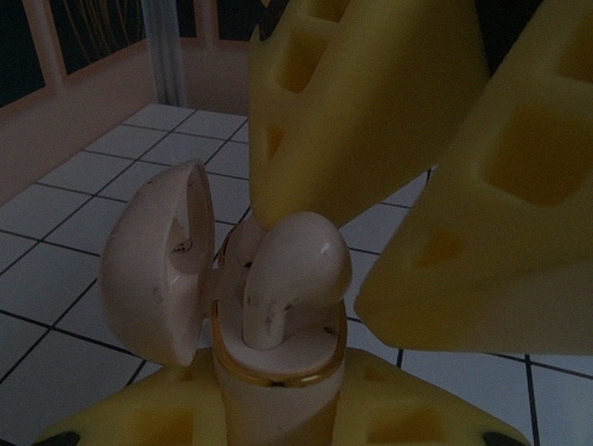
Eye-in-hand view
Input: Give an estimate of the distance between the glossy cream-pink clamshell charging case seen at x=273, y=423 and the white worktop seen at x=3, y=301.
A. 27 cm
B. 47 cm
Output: B. 47 cm
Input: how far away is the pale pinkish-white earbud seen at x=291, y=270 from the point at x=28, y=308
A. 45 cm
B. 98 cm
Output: A. 45 cm
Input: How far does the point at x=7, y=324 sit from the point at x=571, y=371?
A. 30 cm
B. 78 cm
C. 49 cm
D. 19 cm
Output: C. 49 cm
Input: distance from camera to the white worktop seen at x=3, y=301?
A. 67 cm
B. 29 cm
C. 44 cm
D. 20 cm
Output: C. 44 cm
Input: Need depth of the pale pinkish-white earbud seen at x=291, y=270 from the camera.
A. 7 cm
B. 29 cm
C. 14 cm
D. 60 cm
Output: A. 7 cm
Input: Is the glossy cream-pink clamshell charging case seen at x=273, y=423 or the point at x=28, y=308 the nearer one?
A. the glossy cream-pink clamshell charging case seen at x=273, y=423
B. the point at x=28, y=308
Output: A. the glossy cream-pink clamshell charging case seen at x=273, y=423
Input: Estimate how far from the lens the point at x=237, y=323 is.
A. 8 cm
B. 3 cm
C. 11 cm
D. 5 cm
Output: A. 8 cm
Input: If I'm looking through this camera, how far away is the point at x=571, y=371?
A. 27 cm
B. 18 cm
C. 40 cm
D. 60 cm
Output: C. 40 cm
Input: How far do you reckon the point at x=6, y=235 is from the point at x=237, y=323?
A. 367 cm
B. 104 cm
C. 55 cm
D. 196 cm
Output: C. 55 cm
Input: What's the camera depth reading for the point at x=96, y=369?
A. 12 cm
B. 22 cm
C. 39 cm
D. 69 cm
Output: C. 39 cm
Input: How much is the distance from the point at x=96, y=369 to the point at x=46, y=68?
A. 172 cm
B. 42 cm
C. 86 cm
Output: B. 42 cm
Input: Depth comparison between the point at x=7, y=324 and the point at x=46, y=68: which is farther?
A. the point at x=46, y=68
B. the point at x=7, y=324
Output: A. the point at x=46, y=68
